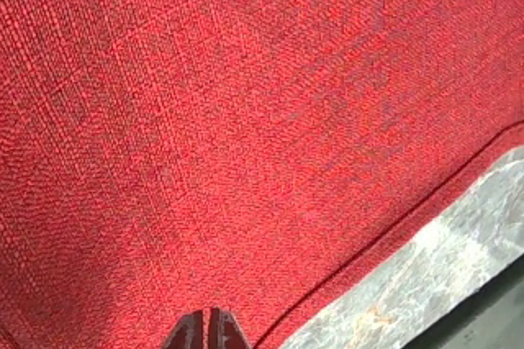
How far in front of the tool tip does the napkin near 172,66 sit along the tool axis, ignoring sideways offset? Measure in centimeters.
around 4.4 centimetres
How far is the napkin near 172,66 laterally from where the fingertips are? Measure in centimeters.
0.7 centimetres to the left
